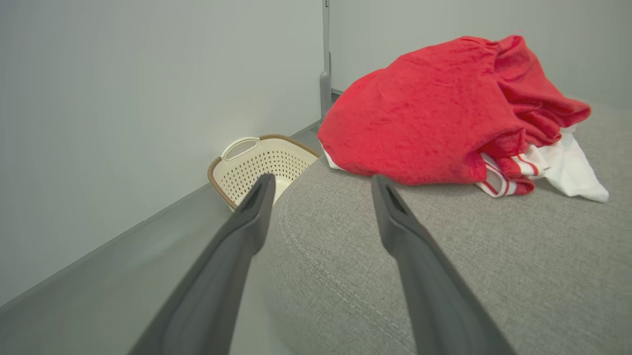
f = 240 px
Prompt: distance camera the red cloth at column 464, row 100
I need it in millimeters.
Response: around 207 millimeters

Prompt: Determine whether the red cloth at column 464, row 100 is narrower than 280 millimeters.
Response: yes

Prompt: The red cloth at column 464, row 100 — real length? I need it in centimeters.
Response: around 22.4 centimeters

